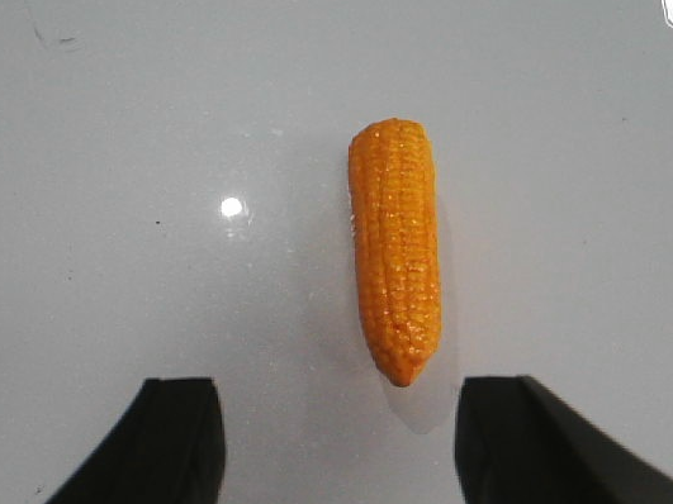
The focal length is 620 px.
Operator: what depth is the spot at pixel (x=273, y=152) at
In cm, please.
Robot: 36.7 centimetres
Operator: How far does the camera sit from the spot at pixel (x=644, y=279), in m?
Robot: 0.322 metres
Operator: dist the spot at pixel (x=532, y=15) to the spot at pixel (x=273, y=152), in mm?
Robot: 190 millimetres
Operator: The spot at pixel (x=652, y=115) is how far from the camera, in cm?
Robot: 36.6 centimetres
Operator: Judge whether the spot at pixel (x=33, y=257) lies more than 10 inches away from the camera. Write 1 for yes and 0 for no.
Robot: 1
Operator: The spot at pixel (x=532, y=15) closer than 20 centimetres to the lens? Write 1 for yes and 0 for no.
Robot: 0
